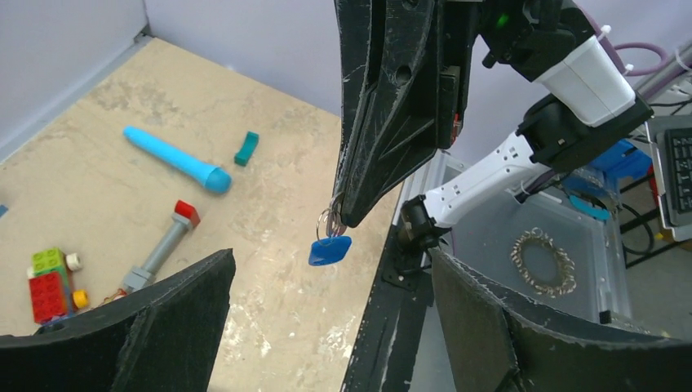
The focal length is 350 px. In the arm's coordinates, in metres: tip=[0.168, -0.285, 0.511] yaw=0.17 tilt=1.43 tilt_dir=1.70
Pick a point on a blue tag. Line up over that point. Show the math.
Blue tag: at (330, 248)
Where the gripper would land: (270, 382)
Gap right in the picture ≈ 0.005 m
Gap up in the picture ≈ 0.019 m
Picture right, in the arm's axes = (cos(yaw), sin(yaw)) = (cos(0.17), sin(0.17)) = (0.986, 0.169)
Picture up, in the arm's axes = (-sin(yaw), cos(yaw)) = (-0.169, 0.986)
Move = gap right * picture right + gap up * picture up = 0.005 * (0.986, 0.169) + 0.019 * (-0.169, 0.986) = (0.002, 0.020) m
Target = tip + move = (0.168, -0.285) + (0.002, 0.020) = (0.170, -0.265) m
Distance to move = sqrt(0.002^2 + 0.020^2) = 0.02010 m
Lined up to begin with (within 0.02 m)? 0.02010 >= 0.02, so no
